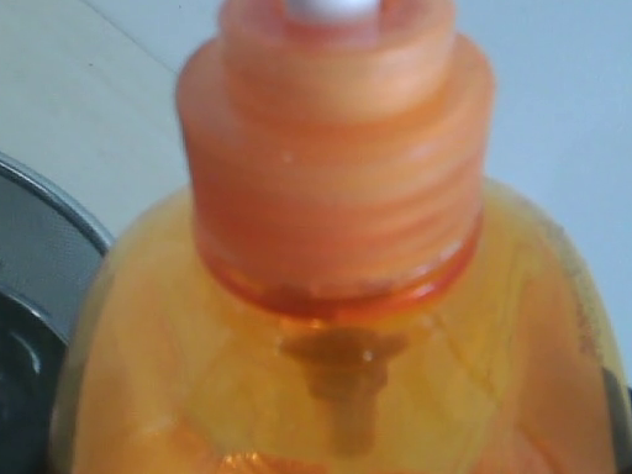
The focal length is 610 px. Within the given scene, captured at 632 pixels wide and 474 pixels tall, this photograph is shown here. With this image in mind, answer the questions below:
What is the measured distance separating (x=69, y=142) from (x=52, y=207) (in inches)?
5.72

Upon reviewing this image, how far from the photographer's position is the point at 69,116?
0.37m

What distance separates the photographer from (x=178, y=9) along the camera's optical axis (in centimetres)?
43.6

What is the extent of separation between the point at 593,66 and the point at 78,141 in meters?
0.29

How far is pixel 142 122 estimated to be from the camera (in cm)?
39.6

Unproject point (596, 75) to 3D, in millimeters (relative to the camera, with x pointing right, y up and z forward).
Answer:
(153, 88, 325)

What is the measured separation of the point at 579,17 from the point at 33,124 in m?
0.31

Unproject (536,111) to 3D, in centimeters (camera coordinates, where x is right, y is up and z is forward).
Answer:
(12.9, 7.3, 34.9)

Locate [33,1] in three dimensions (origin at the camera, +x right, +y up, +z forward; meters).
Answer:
(-0.197, 0.165, 0.429)

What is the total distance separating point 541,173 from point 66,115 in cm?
29.0

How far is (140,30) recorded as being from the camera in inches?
18.10

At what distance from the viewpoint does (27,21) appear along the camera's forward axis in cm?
41.1

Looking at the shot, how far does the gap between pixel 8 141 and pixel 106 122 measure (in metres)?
0.06

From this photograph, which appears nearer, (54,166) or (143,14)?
(54,166)

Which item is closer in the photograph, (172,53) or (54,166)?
(54,166)

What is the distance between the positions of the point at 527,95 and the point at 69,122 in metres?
0.27

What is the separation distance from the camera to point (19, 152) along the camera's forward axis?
339 mm

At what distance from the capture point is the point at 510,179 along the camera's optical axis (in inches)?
14.88

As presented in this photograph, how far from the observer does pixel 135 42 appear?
0.45 metres

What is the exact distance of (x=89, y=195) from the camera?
342mm
